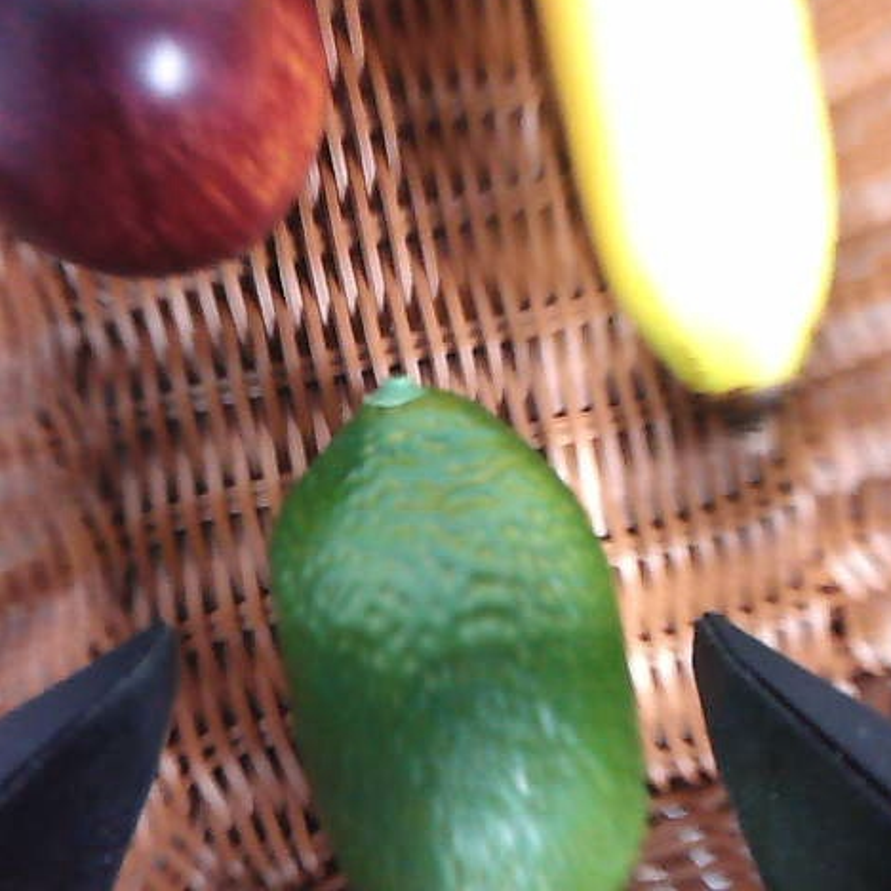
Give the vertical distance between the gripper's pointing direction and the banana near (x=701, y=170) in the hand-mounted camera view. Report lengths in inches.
Up 2.5 inches
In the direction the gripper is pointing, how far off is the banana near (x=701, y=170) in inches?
1.4 inches
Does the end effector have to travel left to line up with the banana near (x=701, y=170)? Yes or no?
No
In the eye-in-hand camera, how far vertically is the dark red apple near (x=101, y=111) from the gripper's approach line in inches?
Up 2.8 inches
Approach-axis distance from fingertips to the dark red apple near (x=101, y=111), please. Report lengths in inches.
0.6 inches
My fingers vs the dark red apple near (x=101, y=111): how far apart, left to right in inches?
Left 1.8 inches
